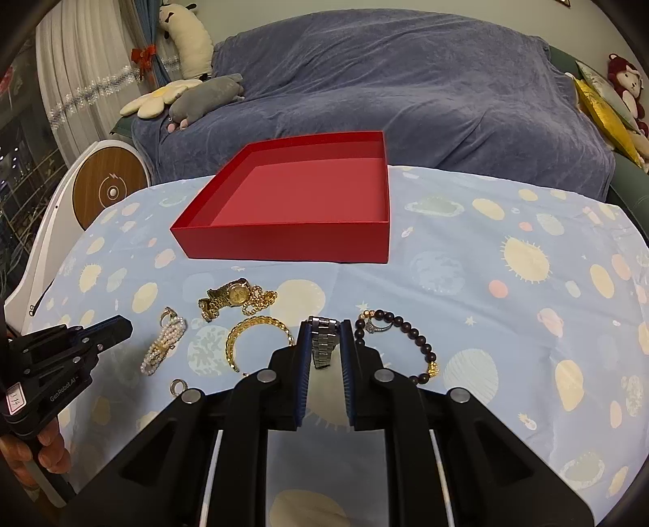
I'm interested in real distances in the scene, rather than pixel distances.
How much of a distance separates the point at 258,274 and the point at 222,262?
0.054 meters

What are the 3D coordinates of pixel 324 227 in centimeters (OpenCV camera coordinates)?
(0.0, -3.1, 21.1)

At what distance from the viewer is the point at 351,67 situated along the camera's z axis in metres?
0.873

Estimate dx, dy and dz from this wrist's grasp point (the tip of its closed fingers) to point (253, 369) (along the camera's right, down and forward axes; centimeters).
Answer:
(-5.7, 4.7, 5.0)

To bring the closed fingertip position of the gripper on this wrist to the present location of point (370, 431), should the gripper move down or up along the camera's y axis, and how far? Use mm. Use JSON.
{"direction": "down", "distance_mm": 75}

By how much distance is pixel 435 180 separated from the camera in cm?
31.8

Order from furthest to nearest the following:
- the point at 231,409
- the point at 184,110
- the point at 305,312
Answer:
1. the point at 184,110
2. the point at 305,312
3. the point at 231,409

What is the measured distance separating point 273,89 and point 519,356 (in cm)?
138.3

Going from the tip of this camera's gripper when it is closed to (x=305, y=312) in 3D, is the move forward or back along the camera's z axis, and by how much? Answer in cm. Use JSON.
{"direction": "forward", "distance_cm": 8.1}

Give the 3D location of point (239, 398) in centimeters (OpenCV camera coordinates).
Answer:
(-2.6, 4.2, 6.6)

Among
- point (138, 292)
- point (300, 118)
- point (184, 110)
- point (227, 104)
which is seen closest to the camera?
point (138, 292)

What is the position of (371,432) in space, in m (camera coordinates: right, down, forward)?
(0.031, 0.112, 0.136)

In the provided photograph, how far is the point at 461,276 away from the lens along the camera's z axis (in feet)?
0.683

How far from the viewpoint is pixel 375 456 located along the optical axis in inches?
4.85

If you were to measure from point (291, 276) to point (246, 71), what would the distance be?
1.506 metres

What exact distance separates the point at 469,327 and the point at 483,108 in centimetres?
85.8

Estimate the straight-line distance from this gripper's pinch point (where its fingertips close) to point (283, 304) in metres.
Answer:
0.098

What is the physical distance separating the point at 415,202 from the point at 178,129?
1198mm

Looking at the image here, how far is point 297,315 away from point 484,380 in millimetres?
162

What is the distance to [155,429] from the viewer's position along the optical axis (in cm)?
4.6

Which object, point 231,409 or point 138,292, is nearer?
point 231,409

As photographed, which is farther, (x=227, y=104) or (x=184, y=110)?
(x=227, y=104)

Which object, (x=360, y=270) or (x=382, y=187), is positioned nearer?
(x=360, y=270)

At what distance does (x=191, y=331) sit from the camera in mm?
209

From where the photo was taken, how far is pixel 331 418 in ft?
0.481

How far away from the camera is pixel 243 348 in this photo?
193mm

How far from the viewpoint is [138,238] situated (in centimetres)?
34.5
